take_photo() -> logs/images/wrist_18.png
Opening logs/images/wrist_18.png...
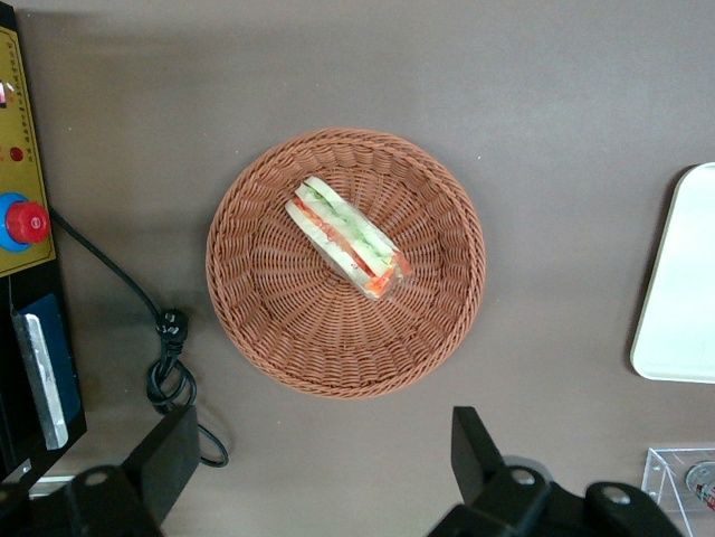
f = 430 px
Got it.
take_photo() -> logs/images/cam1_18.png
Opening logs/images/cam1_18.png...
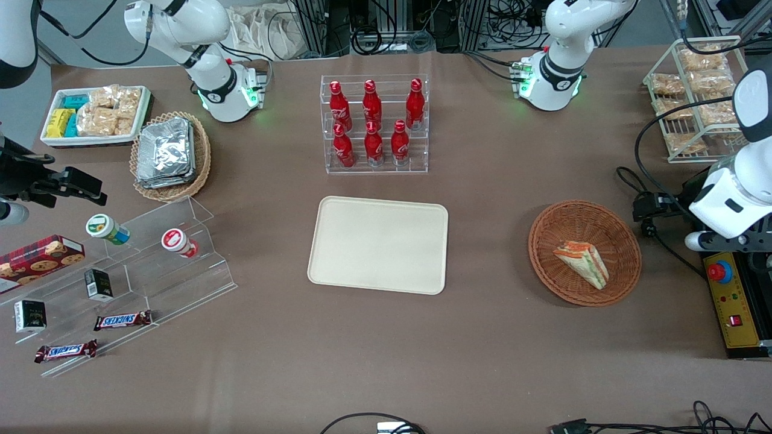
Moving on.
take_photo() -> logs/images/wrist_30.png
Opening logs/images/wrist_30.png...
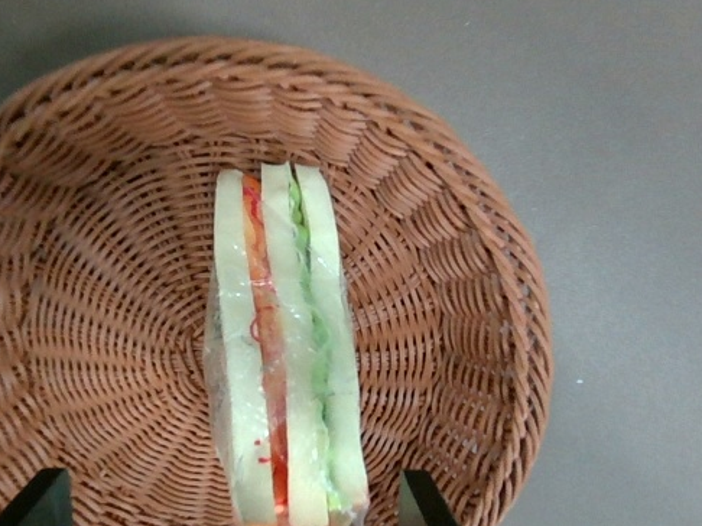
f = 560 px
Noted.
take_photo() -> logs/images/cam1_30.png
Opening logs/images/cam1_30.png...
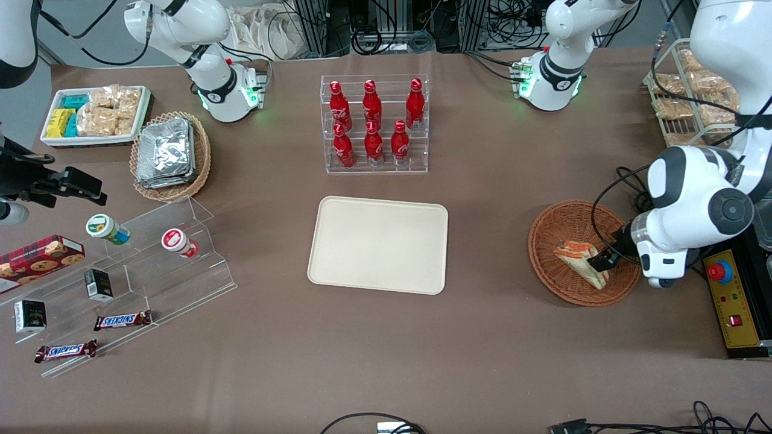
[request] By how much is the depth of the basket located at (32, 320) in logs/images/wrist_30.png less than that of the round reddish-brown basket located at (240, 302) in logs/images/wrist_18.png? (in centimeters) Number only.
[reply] 19.5
